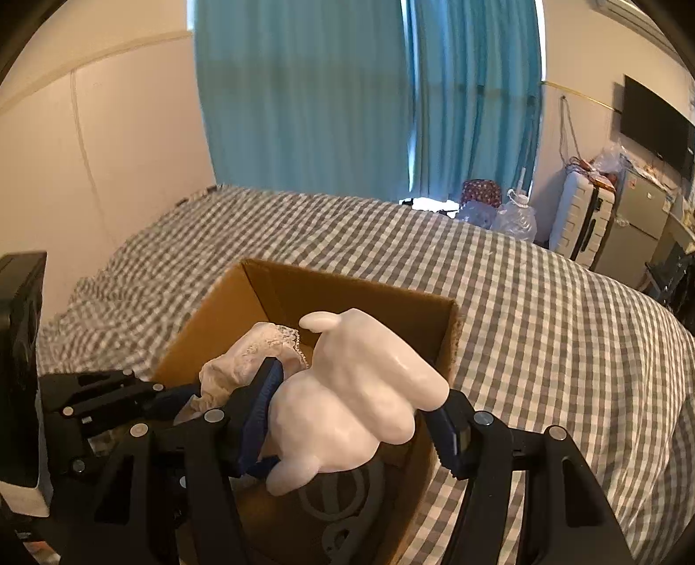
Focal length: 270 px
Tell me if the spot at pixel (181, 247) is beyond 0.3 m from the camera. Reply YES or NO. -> YES
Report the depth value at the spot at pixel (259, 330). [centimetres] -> 14.0 cm
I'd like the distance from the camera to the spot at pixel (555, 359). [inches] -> 8.4 in
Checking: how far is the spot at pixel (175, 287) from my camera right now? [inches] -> 14.4 in
